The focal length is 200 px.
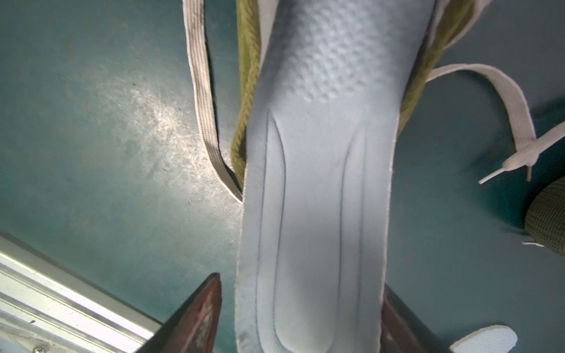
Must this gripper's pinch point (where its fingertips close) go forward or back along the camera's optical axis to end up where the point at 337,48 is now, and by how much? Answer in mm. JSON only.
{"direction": "back", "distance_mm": 19}

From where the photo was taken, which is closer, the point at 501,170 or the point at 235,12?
the point at 235,12

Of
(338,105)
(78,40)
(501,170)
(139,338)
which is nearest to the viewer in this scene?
(338,105)

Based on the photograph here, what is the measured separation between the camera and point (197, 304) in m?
0.078

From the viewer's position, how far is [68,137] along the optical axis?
14.1cm

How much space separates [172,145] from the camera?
0.488ft

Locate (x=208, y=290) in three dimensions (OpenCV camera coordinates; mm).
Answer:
(-34, 48, 88)

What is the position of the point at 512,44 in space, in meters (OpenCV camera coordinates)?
(0.168, -0.090, 0.146)

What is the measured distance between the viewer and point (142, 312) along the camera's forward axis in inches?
7.80

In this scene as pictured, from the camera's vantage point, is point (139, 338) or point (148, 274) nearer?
point (148, 274)

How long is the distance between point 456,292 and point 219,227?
0.891 ft

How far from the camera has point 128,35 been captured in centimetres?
12.5

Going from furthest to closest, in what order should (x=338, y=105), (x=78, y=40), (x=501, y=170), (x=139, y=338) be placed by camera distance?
(x=139, y=338) → (x=501, y=170) → (x=78, y=40) → (x=338, y=105)

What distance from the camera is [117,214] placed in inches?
6.40

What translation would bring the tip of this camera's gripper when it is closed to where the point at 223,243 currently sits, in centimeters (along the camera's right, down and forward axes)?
(-5.6, 0.8, 8.4)

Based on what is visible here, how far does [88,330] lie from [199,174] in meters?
0.195

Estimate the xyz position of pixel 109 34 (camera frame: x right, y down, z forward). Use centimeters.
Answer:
(-11.1, -8.2, 12.4)

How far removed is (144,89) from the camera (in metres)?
0.135

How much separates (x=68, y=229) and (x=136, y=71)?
0.137 metres

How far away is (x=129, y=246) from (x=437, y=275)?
12.11 inches

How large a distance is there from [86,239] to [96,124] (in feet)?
0.316

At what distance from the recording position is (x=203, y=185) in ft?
0.526

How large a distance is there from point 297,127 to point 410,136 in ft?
0.419

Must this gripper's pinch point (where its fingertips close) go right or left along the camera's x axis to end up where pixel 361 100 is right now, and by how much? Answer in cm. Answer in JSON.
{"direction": "right", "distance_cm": 3.0}

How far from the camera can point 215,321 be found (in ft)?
0.315

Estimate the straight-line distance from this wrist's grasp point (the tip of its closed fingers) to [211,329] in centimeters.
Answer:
3.9

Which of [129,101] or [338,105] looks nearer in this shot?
[338,105]
